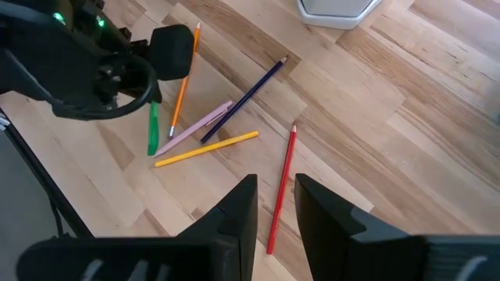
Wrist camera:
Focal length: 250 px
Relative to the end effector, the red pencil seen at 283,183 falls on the right.
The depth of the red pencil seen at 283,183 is 329 millimetres.
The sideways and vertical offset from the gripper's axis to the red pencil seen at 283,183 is 28 millimetres to the right and 112 millimetres down.
